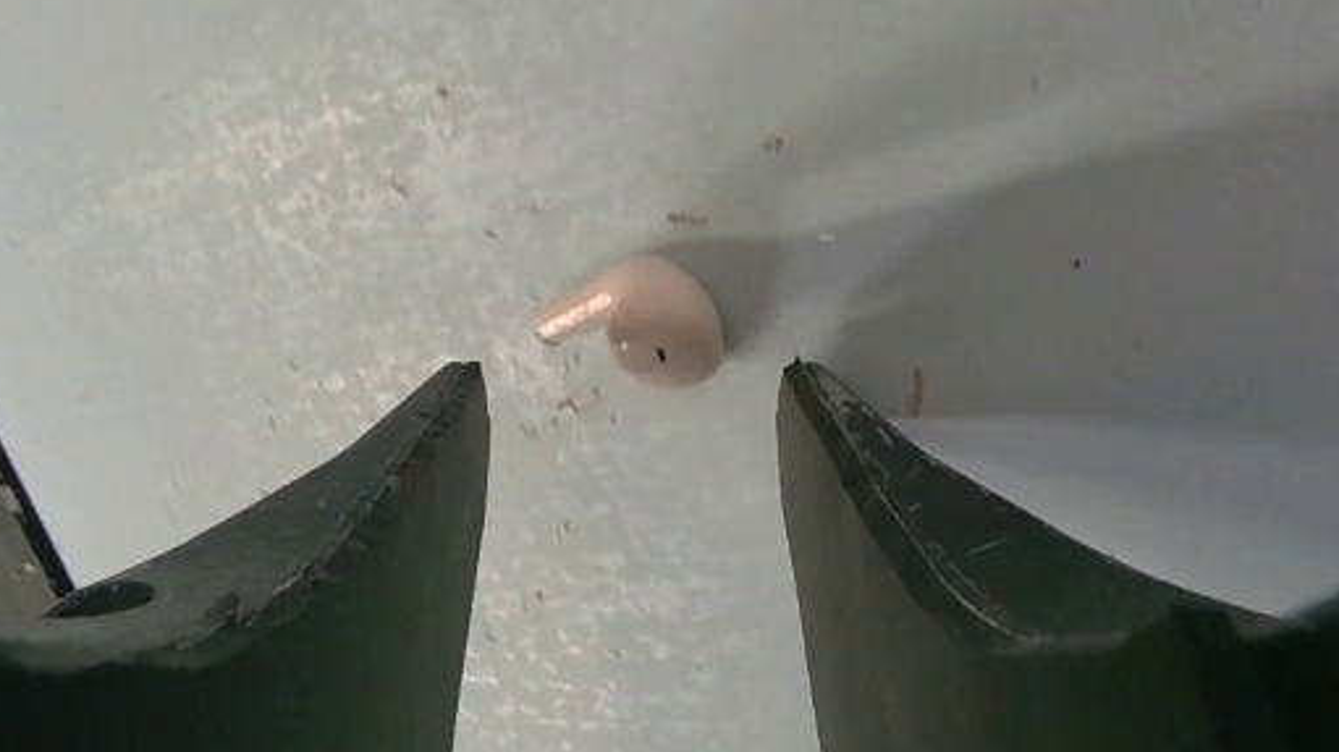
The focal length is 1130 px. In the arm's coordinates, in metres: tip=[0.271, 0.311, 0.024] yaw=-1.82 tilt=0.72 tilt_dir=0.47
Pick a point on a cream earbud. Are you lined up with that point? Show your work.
Cream earbud: pixel (648, 302)
Going straight down, the gripper lands at: (674, 353)
Offset right in the picture ≈ -0.004 m
Offset up in the picture ≈ 0.007 m
Picture right, in the arm's axes = (cos(yaw), sin(yaw)) = (cos(-1.82), sin(-1.82)) = (-0.247, -0.969)
Picture up, in the arm's axes = (-sin(yaw), cos(yaw)) = (0.969, -0.247)
Move = offset right × picture right + offset up × picture up = -0.004 × (-0.247, -0.969) + 0.007 × (0.969, -0.247) = (0.008, 0.002) m
New position = tip + move = (0.271, 0.311) + (0.008, 0.002) = (0.279, 0.313) m
Distance to move = √(0.008² + 0.002²) = 0.008 m
Lined up (within 0.02 m)? 0.008 < 0.02, so yes
